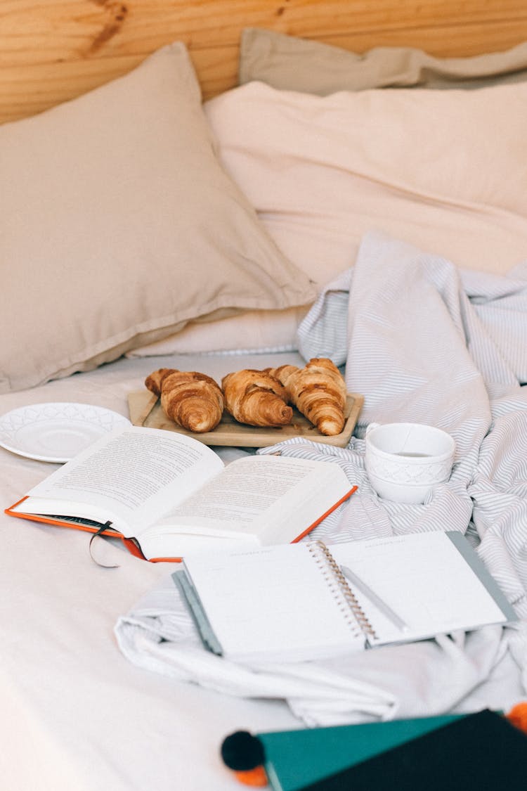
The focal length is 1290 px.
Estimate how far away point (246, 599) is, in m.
1.126
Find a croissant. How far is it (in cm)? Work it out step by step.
Location: (188, 398)
Endpoints: (151, 373), (220, 419)
Apparent size = √((220 − 151)² + (419 − 373)²) = 83 px
Actual size ≈ 9.5 cm
Distance = focal length × actual size / apparent size = 1290 × 9.5 / 83 = 147.7 cm
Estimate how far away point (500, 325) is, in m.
1.695
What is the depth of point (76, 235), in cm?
165.6
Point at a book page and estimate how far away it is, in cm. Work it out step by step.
Location: (128, 477)
Endpoints: (22, 504), (218, 456)
Apparent size = √((218 − 22)² + (504 − 456)²) = 202 px
Actual size ≈ 21.1 cm
Distance = focal length × actual size / apparent size = 1290 × 21.1 / 202 = 134.7 cm
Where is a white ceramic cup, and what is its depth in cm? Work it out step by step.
Location: (407, 460)
Endpoints: (366, 462), (452, 457)
Apparent size = √((452 − 366)² + (462 − 457)²) = 86 px
Actual size ≈ 9.0 cm
Distance = focal length × actual size / apparent size = 1290 × 9.0 / 86 = 135.0 cm
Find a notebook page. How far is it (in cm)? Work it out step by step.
Location: (271, 605)
Endpoints: (185, 569), (362, 643)
Apparent size = √((362 − 185)² + (643 − 569)²) = 192 px
Actual size ≈ 16.7 cm
Distance = focal length × actual size / apparent size = 1290 × 16.7 / 192 = 112.2 cm
